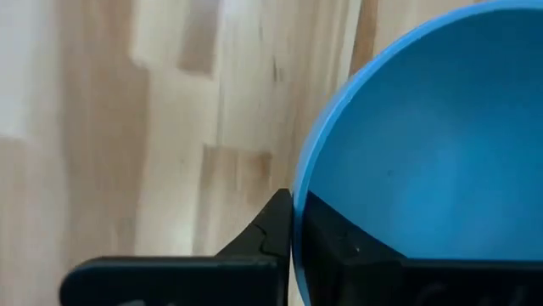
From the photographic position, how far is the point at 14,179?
13.7 cm

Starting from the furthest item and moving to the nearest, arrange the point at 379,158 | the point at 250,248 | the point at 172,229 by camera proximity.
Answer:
the point at 172,229
the point at 379,158
the point at 250,248

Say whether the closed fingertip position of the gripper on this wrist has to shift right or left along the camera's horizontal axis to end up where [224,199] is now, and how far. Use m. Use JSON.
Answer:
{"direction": "left", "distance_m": 0.041}

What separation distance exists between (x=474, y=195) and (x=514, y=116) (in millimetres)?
38

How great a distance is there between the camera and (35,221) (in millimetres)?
142

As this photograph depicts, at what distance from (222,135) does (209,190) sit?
0.04 m

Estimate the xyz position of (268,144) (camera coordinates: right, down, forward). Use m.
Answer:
(-0.003, -0.007, 0.175)

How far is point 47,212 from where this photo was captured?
0.471 feet

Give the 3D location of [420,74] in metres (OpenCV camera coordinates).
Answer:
(0.056, -0.031, 0.104)

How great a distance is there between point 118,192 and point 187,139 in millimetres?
48

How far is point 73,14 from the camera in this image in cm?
13.5

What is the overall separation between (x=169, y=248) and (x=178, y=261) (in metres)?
0.14

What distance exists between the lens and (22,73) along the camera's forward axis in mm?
132

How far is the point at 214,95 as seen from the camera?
0.16 metres

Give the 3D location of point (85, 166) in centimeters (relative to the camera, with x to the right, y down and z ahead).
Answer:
(-10.1, 0.6, 14.6)

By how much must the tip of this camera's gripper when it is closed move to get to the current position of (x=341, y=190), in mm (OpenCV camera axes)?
(18, -4, 4)

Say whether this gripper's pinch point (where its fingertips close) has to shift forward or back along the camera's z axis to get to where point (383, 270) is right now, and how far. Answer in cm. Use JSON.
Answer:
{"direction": "back", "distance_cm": 7.1}

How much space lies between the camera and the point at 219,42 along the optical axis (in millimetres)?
157

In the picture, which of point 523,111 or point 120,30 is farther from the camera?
point 120,30

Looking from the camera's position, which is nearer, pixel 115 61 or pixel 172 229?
pixel 115 61

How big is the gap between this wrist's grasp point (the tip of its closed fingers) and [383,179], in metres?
0.04

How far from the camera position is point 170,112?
0.15m

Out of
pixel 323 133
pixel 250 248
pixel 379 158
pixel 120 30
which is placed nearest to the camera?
pixel 250 248

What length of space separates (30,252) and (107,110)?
0.280ft

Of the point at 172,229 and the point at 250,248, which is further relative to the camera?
the point at 172,229

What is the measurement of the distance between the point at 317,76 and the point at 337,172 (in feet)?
0.29

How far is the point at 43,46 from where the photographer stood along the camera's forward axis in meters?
0.13
